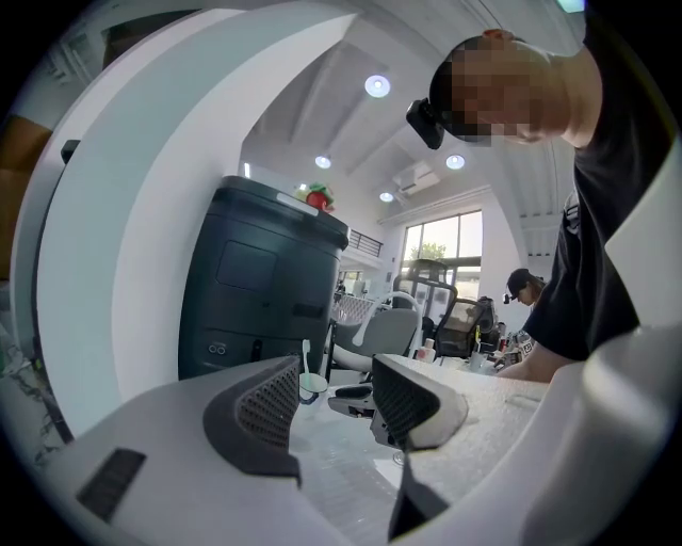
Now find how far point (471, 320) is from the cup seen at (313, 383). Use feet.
About 5.9ft.
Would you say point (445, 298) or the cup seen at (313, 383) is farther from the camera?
Point (445, 298).
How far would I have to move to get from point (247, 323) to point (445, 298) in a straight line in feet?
About 4.3ft.
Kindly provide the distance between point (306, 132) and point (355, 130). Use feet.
About 5.1ft.
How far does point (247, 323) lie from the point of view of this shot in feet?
About 1.4ft.
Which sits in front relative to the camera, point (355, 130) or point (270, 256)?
Point (270, 256).
